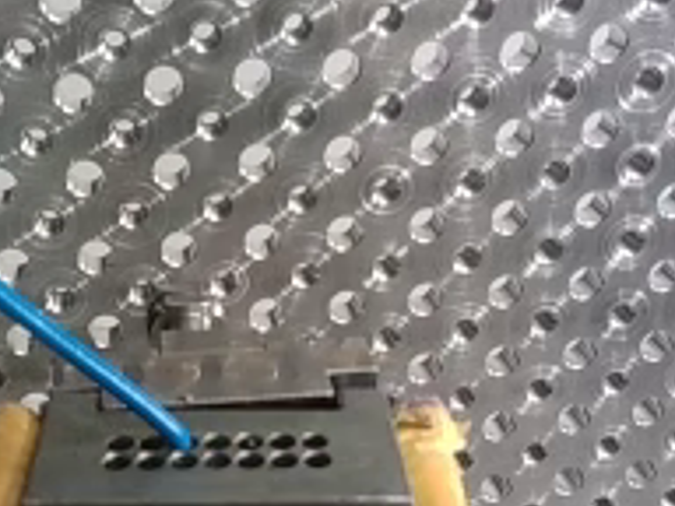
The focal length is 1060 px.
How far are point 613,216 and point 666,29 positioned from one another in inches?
1.80

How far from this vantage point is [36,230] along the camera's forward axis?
0.243 m

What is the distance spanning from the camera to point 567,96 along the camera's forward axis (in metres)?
0.258

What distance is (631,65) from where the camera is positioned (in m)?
0.257

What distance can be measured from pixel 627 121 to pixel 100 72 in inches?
4.90

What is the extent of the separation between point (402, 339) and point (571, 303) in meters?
0.044

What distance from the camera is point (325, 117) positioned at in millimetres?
247

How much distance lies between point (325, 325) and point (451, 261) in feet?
0.115

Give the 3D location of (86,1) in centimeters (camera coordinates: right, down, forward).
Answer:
(-5.4, -5.4, 22.5)

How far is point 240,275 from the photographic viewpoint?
25.8 cm

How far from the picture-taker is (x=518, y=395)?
0.946 feet

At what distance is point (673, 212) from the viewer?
276mm

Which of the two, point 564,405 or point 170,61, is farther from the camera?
point 564,405

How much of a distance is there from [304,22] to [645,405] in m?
0.142

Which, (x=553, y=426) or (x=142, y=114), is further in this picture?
(x=553, y=426)

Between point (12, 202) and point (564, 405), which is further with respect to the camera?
point (564, 405)

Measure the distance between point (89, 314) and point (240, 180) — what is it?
5.0 cm

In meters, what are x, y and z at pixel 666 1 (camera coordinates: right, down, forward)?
(0.073, -0.057, 0.253)

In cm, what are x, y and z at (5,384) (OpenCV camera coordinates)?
(-8.3, 3.3, 25.7)

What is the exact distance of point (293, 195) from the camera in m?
0.255

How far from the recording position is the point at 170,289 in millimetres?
256
